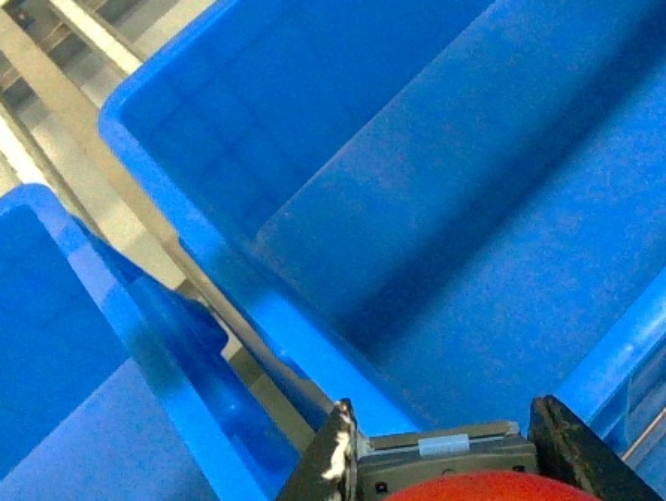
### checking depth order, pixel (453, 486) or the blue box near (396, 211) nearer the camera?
Pixel (453, 486).

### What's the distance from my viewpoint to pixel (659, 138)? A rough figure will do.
400 millimetres.

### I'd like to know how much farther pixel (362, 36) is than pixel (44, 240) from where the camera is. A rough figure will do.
76 millimetres.

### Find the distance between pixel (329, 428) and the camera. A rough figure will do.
83 millimetres.

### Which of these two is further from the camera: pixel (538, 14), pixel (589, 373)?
Pixel (538, 14).

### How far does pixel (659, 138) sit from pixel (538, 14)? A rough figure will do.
162 millimetres.

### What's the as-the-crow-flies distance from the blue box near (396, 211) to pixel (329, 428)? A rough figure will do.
377 millimetres.

